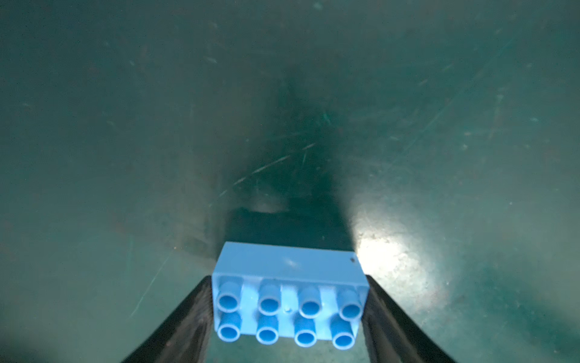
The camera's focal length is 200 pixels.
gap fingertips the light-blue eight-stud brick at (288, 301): 1.7 cm
